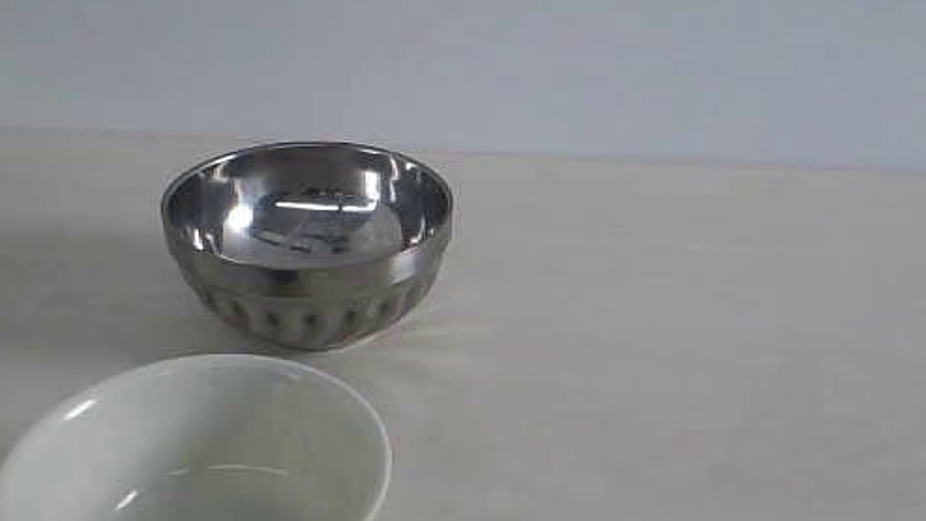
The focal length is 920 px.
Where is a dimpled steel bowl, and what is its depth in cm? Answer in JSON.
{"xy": [308, 238], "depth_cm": 47.9}
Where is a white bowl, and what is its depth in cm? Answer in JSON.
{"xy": [194, 497], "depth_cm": 36.6}
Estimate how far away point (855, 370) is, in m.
0.465
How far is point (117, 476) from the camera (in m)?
0.353
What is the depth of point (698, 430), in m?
0.421
